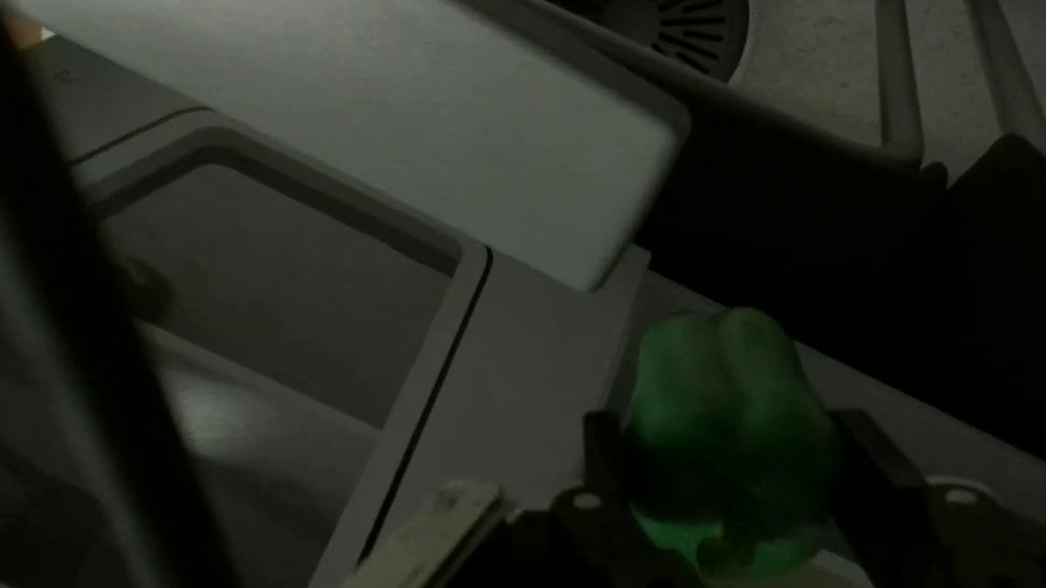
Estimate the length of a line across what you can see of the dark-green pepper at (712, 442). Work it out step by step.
Real span ≈ 4.3 cm
Edges: (621, 442), (840, 442)
Span in the image = 840 − 621 = 219 px
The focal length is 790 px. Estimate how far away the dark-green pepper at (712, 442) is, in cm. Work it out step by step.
Depth = focal length × real span / span in the image = 790 × 4.3 / 219 = 15.5 cm
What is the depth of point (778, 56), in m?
0.786
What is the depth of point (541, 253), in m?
0.230
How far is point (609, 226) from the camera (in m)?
0.218
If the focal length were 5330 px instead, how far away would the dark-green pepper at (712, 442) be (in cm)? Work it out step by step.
Depth = focal length × real span / span in the image = 5330 × 4.3 / 219 = 104.7 cm
